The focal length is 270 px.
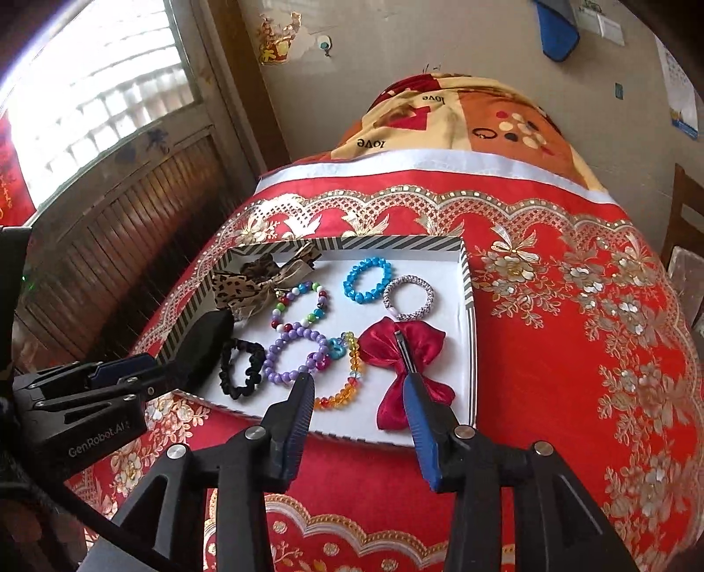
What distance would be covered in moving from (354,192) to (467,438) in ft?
1.359

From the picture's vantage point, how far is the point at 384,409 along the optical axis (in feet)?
0.660

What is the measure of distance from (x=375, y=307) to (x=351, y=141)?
0.370 metres

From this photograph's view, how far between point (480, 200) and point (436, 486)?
0.387 meters

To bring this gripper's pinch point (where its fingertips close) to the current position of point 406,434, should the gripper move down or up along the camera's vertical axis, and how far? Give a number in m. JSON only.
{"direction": "down", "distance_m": 0.060}

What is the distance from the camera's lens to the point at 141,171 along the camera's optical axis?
1.252 feet

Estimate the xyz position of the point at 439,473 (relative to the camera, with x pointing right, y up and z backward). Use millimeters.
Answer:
(24, -45, -64)

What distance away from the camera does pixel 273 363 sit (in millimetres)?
268

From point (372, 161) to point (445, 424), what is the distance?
46.0 centimetres

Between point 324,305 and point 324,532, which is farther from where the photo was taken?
point 324,305

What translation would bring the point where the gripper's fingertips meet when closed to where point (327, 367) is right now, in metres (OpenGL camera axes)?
(-0.027, -0.016, -0.124)

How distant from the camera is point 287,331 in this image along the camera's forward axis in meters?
0.287

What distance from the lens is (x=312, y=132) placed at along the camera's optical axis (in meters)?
0.703

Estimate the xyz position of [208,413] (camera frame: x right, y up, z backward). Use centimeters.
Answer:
(-15.4, -10.7, -24.2)

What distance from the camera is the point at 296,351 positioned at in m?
0.273

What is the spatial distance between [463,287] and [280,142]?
79.0 centimetres

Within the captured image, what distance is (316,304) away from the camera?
1.017 feet

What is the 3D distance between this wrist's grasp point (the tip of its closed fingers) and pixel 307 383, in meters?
0.030

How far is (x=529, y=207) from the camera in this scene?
1.045ft

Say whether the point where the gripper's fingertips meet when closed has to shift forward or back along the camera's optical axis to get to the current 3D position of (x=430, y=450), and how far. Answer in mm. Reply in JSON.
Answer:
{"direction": "back", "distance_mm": 56}

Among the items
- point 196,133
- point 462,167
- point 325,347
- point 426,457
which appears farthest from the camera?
point 196,133

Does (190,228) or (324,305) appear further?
(190,228)

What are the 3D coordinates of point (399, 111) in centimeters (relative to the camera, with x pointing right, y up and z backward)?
(9.9, 44.1, -47.3)

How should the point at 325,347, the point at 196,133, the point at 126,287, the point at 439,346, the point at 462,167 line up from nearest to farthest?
1. the point at 439,346
2. the point at 325,347
3. the point at 462,167
4. the point at 126,287
5. the point at 196,133

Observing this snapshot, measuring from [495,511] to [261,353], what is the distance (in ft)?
0.841

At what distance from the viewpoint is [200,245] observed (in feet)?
1.965

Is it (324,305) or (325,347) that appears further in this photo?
(324,305)
